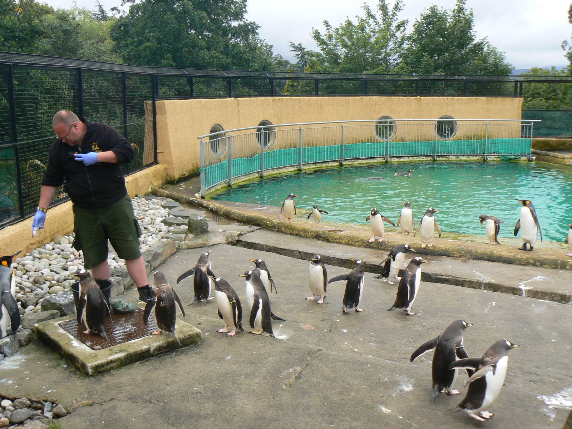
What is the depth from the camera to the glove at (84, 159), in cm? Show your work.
Edge pixels: (74, 159), (97, 157)
Physical size parallel to the image plane ≈ 19.3 cm
Apparent size = √((97 - 74)² + (159 - 157)²) = 23 px
Focal length ≈ 590 px
Depth = focal length · physical size / apparent size = 590 · 19.3 / 23 = 495.1 cm
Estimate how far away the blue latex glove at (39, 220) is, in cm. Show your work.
Edge pixels: (37, 210), (33, 230)
Physical size parallel to the image plane ≈ 17.1 cm
Apparent size = √((37 - 33)² + (230 - 210)²) = 20 px
Depth = focal length · physical size / apparent size = 590 · 17.1 / 20 = 504.4 cm
